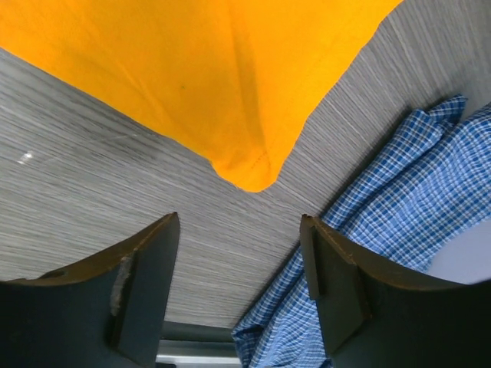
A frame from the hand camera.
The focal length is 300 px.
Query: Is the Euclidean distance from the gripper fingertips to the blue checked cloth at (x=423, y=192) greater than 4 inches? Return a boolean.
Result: True
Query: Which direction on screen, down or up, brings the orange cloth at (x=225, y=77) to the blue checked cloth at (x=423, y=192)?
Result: Down.
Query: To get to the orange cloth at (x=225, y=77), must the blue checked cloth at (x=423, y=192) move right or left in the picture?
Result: Left.
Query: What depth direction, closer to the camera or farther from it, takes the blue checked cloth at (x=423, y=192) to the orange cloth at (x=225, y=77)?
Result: Closer.
